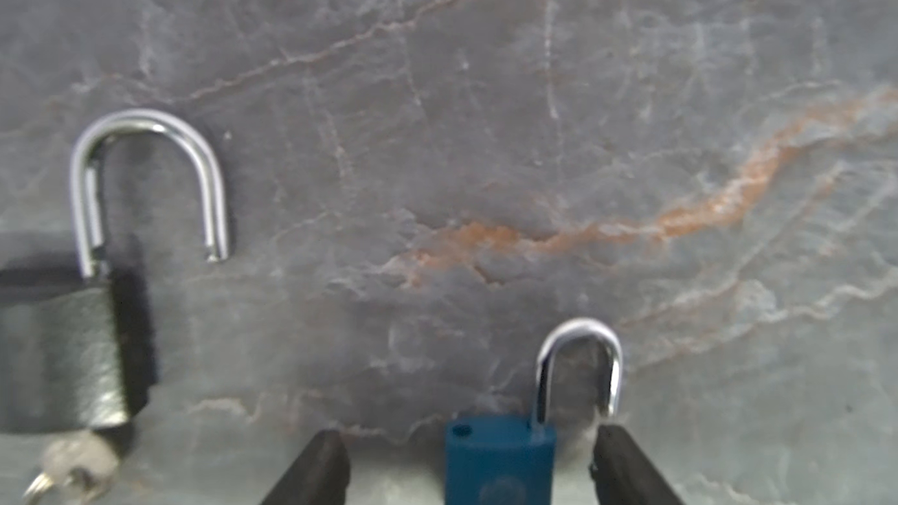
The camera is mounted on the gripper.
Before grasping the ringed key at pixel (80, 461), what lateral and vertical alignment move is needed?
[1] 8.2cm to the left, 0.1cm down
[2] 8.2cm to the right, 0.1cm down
[1] 8.2cm to the left, 0.1cm down

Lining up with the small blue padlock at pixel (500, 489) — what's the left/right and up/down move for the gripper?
0.9cm to the right, 0.5cm down

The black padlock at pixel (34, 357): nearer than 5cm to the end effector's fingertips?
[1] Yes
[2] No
[2] No

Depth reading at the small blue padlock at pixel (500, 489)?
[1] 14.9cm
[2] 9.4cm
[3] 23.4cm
[2] 9.4cm

